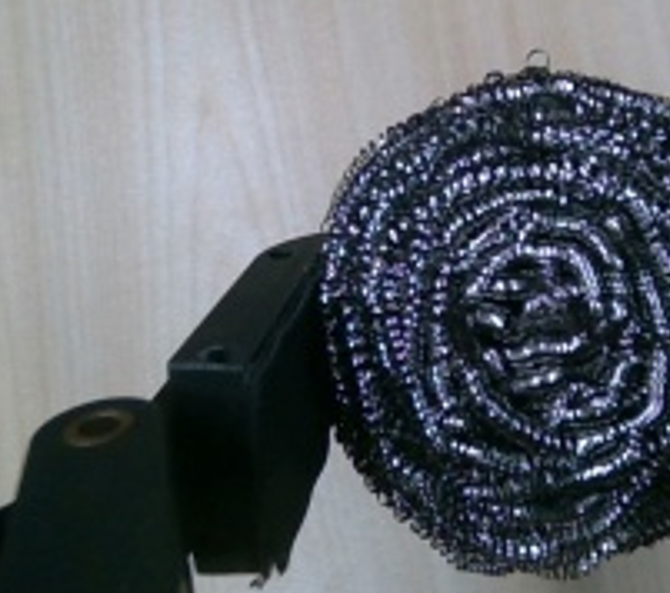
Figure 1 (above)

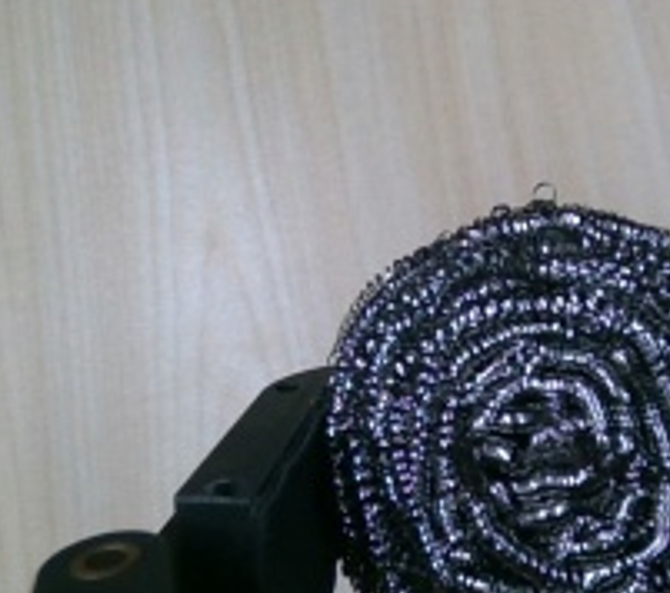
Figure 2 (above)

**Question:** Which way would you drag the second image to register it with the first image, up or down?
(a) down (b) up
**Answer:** (b)

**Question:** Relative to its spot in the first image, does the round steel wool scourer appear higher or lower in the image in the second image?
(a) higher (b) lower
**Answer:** (b)

